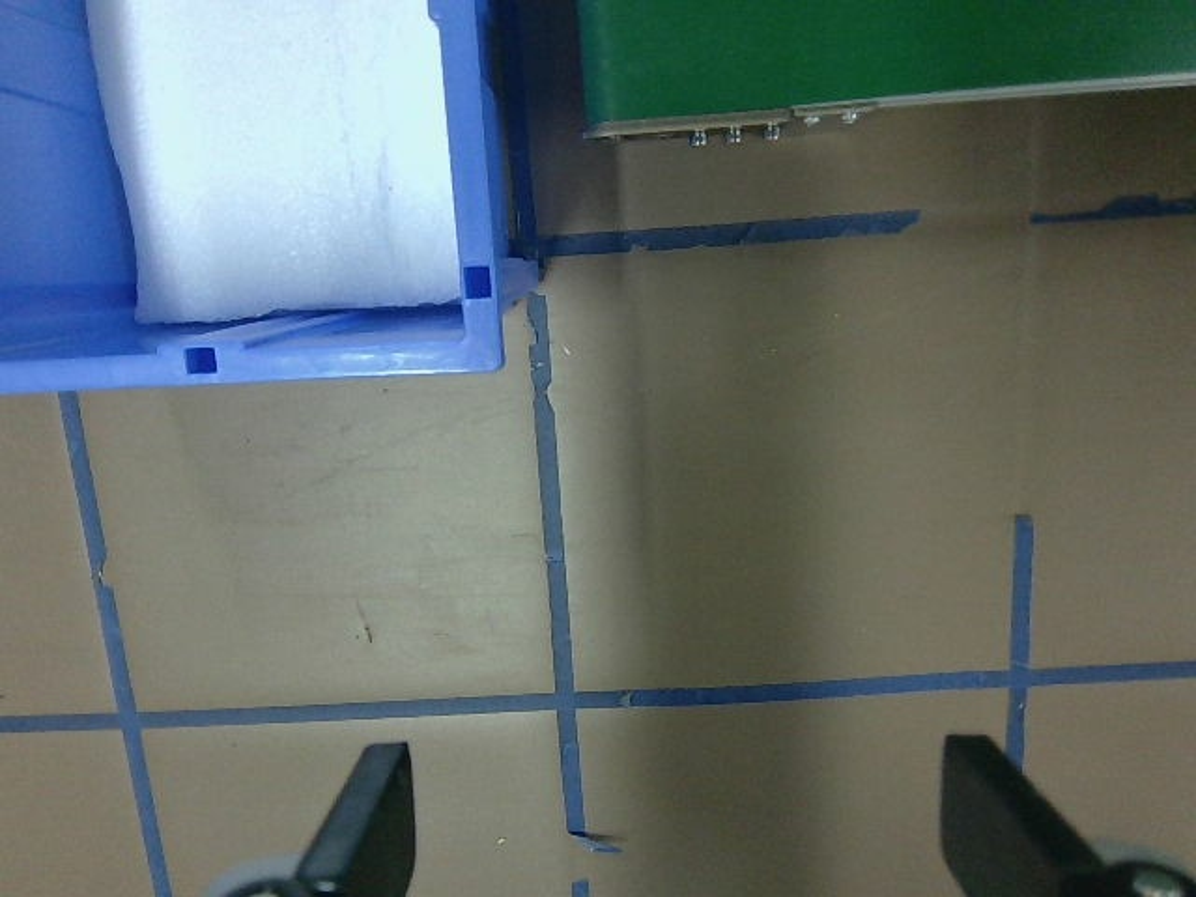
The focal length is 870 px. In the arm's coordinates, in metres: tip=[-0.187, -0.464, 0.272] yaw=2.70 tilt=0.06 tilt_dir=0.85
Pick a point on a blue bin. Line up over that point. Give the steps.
Blue bin: pixel (71, 335)
Where the gripper would land: (640, 469)
Gap right in the image ≈ -0.234 m
Gap up in the image ≈ 0.077 m
Image right, in the arm's axes = (cos(yaw), sin(yaw)) = (cos(2.70), sin(2.70)) = (-0.904, 0.427)
Image up, in the arm's axes = (-sin(yaw), cos(yaw)) = (-0.427, -0.904)
Move = gap right × image right + gap up × image up = -0.234 × (-0.904, 0.427) + 0.077 × (-0.427, -0.904) = (0.179, -0.170) m
Goal = tip + move = (-0.187, -0.464) + (0.179, -0.170) = (-0.008, -0.634) m
Distance to move = √(0.179² + (-0.170)²) = 0.247 m
Lined up already (within 0.02 m)? 0.247 ≥ 0.02, so no
